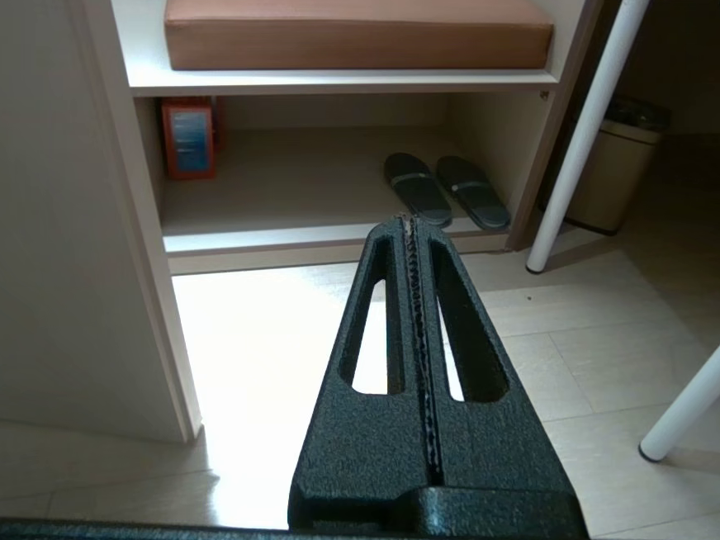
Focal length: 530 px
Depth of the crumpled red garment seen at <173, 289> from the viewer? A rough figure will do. Not in the image.
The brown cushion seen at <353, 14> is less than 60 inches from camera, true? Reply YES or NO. YES.
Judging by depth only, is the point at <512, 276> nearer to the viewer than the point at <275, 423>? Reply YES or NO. NO.
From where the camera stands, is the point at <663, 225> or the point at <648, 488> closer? The point at <648, 488>.
